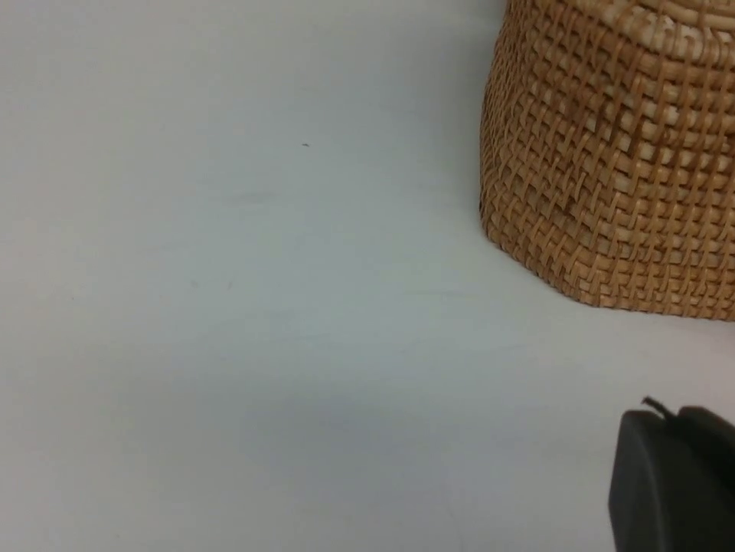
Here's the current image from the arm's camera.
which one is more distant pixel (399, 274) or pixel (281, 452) My answer is pixel (399, 274).
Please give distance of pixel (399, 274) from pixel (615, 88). Approximately 11.9 centimetres.
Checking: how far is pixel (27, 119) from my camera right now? About 36.9 centimetres from the camera.
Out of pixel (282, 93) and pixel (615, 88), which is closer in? The nearer one is pixel (615, 88).
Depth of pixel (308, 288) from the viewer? Pixel (308, 288) sits about 29.8 centimetres away.
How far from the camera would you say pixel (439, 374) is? I'd estimate 26.9 centimetres.
